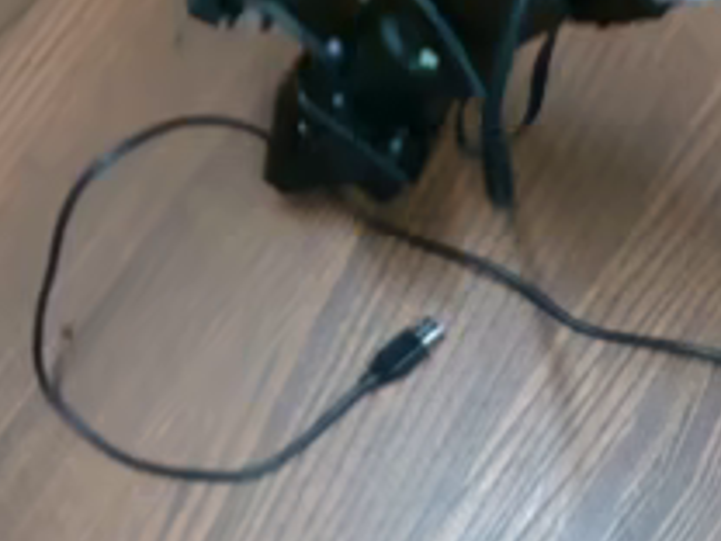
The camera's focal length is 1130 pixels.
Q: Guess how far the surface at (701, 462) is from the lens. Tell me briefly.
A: About 518mm from the camera.
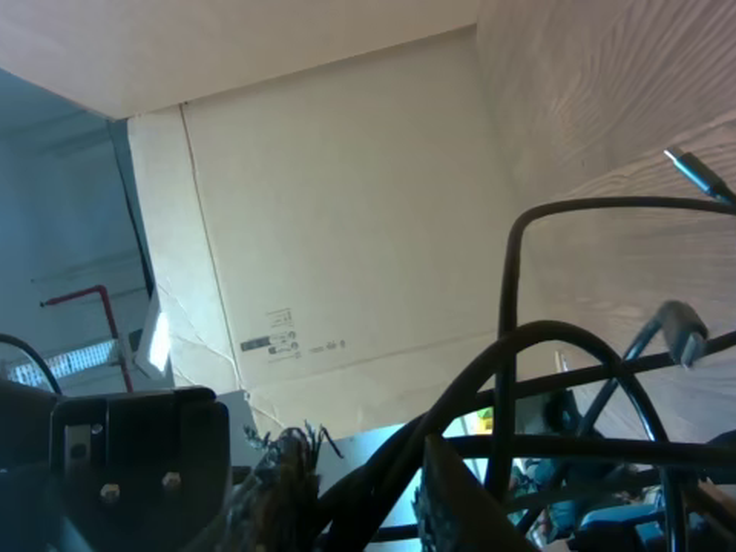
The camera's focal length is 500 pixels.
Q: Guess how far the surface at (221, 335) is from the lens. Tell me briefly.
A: About 1129mm from the camera.
